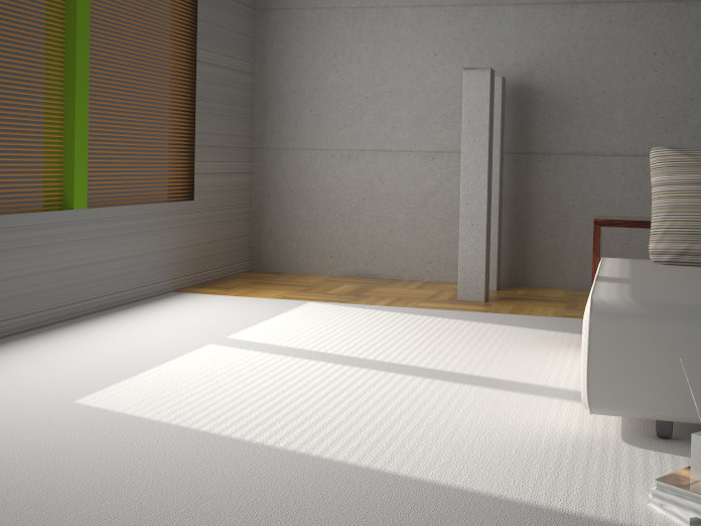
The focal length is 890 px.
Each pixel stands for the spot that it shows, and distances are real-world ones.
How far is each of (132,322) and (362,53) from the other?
326cm

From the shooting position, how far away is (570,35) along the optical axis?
6.95 m

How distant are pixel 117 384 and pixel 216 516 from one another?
5.18 feet

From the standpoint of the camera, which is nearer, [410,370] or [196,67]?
[410,370]

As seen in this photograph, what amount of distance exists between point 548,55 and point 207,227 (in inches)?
121

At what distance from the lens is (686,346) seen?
10.3ft

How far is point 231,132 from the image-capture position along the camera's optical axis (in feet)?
24.4

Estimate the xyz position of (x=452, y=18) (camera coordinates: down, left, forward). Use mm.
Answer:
(-2028, -847, 7224)

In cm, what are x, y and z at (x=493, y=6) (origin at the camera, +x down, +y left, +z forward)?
(-210, -117, 711)

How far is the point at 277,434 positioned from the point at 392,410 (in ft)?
1.77

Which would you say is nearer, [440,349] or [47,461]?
[47,461]

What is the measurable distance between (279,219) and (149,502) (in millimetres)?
5300

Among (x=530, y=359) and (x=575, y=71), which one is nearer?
(x=530, y=359)

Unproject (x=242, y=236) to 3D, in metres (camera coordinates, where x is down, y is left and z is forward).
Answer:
(-0.24, 0.94, 7.79)

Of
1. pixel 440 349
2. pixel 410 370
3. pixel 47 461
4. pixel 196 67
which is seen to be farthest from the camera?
pixel 196 67

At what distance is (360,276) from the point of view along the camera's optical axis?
7.70 meters

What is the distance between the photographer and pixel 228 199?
747 cm

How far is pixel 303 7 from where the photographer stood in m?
7.60

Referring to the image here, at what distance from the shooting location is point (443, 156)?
24.2 ft

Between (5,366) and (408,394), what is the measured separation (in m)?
1.91

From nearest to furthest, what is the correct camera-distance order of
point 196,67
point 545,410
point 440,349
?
point 545,410, point 440,349, point 196,67

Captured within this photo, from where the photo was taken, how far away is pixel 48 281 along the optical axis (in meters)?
5.29

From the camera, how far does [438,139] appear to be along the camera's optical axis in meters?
7.37
